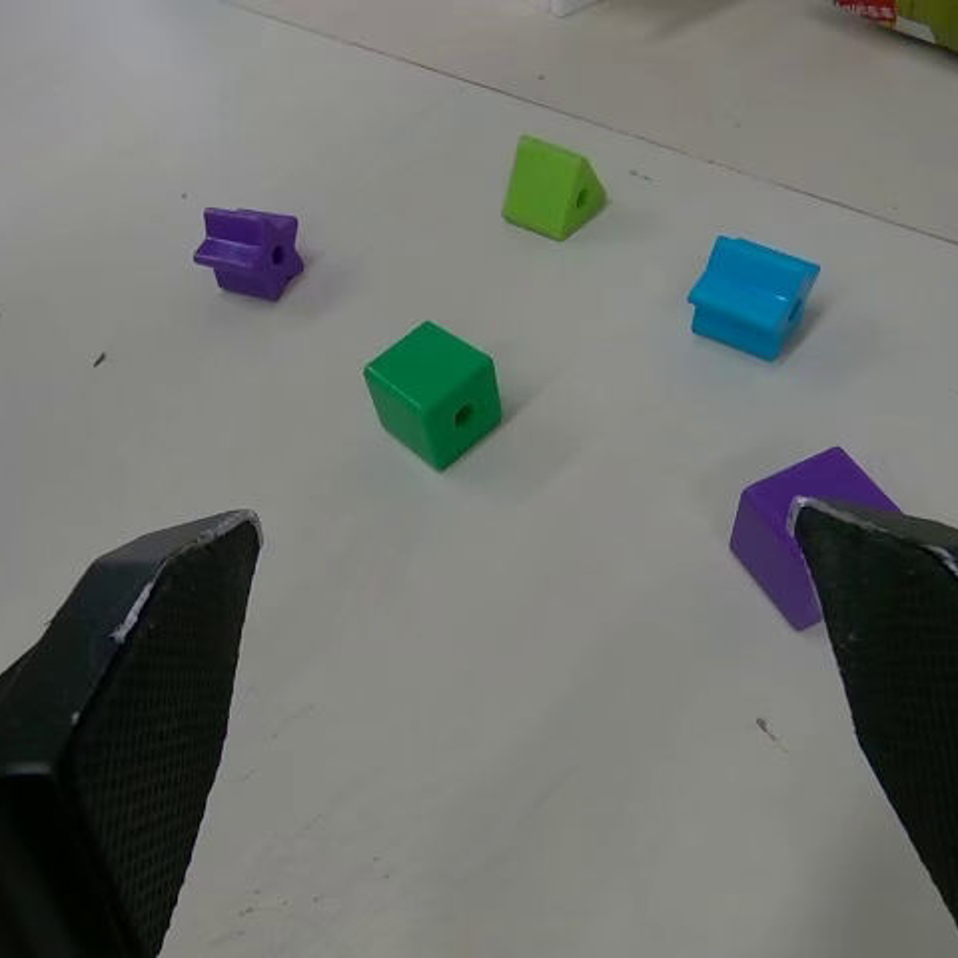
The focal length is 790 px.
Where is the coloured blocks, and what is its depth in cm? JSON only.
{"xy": [432, 394], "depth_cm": 22.4}
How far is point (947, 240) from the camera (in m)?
0.274
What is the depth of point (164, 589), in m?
0.072
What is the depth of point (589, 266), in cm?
29.3
